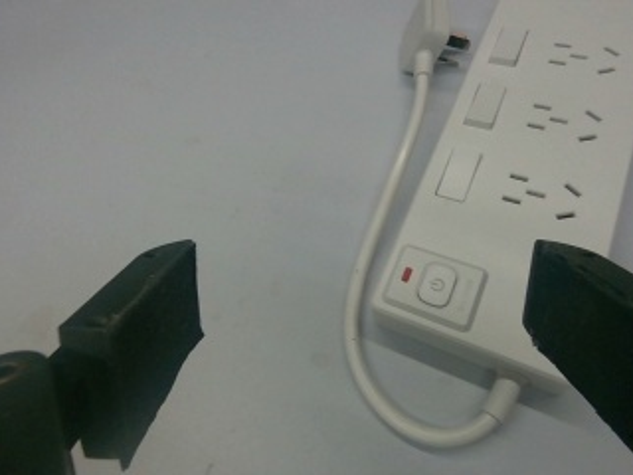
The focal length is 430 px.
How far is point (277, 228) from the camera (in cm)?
24.3
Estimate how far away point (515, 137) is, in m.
0.21
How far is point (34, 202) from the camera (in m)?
0.29
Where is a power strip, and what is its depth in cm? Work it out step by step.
Location: (521, 185)
Edge pixels: (438, 144), (619, 201)
Apparent size = √((619 - 438)² + (201 - 144)²) = 190 px
Real size ≈ 8.3 cm
Depth = focal length · real size / apparent size = 430 · 8.3 / 190 = 18.8 cm
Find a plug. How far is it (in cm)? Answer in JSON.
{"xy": [428, 36], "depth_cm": 24.2}
